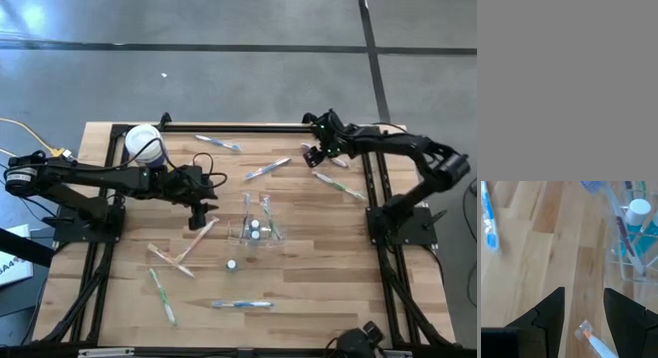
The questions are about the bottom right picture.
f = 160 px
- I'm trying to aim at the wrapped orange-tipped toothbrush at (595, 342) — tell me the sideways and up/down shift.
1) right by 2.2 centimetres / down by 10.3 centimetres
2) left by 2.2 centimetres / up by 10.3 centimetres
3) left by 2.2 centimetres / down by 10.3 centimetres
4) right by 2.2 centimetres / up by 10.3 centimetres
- 1) right by 2.2 centimetres / down by 10.3 centimetres
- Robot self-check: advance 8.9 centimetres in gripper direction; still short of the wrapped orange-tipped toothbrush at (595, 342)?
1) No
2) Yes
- 1) No
